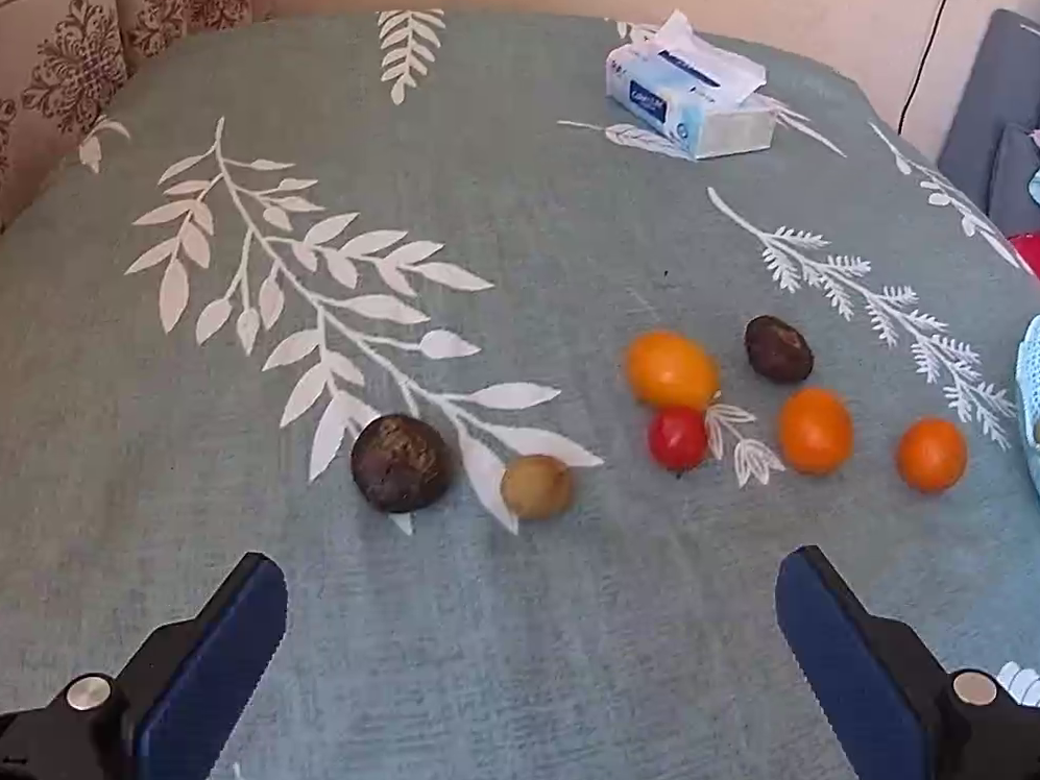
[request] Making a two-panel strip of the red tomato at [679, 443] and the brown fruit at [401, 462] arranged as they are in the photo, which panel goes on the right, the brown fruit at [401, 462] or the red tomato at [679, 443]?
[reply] the red tomato
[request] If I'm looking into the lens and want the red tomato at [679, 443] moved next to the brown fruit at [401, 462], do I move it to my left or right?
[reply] right
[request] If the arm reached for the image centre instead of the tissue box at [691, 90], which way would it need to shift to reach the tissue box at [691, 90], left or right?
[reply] right
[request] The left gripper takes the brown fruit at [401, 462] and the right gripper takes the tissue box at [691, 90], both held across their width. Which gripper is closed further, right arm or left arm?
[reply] left arm
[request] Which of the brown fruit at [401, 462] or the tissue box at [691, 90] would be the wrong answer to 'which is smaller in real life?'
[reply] the tissue box
